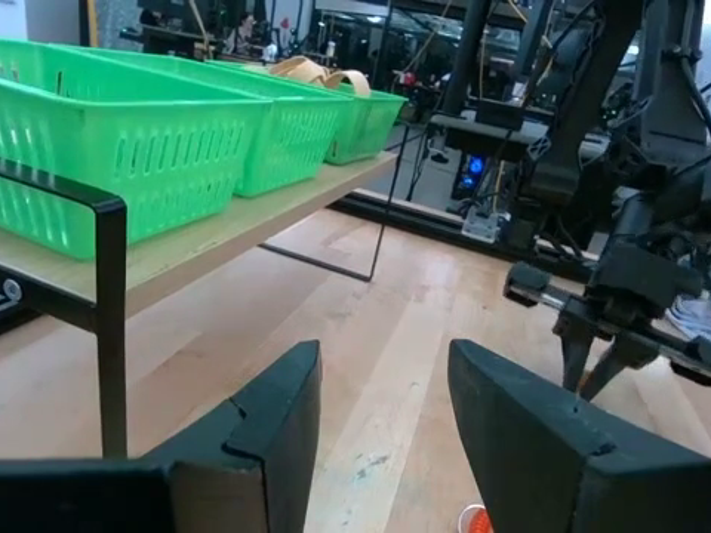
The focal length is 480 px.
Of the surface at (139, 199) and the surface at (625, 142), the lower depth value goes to the surface at (139, 199).
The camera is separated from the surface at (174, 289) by 176 millimeters.
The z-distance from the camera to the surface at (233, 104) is 192 millimeters.
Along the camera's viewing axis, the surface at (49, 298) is 145 millimeters out.
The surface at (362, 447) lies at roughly 302 millimeters from the camera.
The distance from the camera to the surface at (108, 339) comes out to 146 millimeters.
